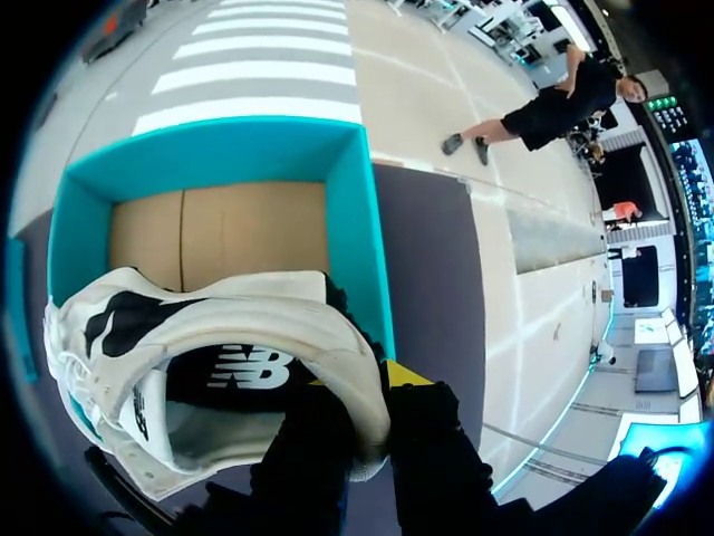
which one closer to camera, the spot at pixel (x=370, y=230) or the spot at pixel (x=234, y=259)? the spot at pixel (x=370, y=230)
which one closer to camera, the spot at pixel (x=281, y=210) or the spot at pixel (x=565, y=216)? the spot at pixel (x=281, y=210)
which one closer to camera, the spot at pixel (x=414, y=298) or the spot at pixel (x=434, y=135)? the spot at pixel (x=414, y=298)
